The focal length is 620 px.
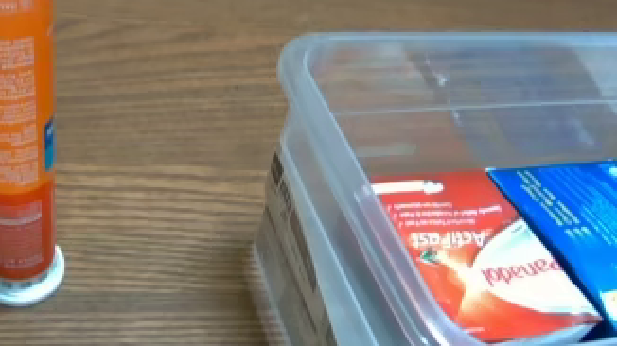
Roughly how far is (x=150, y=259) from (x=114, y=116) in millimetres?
92

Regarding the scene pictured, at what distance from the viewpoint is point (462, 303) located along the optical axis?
23.7cm

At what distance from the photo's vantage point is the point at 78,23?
35.3 centimetres

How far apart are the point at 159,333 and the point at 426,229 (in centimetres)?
11.6

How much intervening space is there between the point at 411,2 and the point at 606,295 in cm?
28.1

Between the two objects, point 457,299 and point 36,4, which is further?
point 457,299

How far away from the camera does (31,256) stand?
20.6 centimetres

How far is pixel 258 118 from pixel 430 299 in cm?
20.5

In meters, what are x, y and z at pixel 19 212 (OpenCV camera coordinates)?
(-0.094, 0.012, 0.188)

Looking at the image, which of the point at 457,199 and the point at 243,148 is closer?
the point at 457,199

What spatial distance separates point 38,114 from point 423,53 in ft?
0.495

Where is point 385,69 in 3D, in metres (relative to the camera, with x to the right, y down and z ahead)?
(0.028, -0.040, 0.253)

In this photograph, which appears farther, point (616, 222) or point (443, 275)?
point (616, 222)

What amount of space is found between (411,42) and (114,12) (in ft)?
0.673

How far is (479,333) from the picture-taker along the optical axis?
22.9 centimetres

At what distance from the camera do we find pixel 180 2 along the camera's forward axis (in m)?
0.399

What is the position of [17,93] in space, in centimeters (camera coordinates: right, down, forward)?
(-7.7, -2.1, 15.6)

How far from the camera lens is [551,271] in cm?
26.6

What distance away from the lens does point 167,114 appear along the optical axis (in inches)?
12.64

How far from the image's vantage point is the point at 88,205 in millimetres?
263

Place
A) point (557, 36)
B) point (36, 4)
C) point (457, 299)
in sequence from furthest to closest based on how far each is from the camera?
1. point (557, 36)
2. point (457, 299)
3. point (36, 4)

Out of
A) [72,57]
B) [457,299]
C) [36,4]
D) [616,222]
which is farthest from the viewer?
[72,57]

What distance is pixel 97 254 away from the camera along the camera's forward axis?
0.247 m
